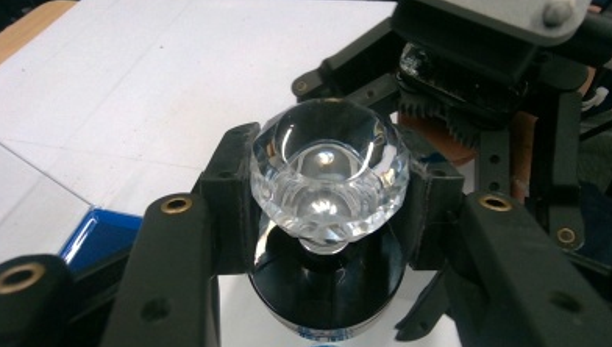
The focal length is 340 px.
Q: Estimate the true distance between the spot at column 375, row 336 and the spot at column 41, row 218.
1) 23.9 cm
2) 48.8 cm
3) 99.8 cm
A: 1
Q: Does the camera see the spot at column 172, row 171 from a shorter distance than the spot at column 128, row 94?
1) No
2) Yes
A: 2
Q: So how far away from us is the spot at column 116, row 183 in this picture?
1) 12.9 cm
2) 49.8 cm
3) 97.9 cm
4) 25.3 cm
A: 4
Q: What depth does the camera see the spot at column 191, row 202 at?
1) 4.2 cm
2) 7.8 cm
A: 2
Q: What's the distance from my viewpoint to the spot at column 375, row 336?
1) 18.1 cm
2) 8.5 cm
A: 1
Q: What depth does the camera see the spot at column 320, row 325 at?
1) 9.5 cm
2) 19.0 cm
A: 1
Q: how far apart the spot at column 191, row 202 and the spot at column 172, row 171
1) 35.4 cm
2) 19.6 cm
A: 2
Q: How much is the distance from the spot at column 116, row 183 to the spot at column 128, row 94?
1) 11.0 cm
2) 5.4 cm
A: 1
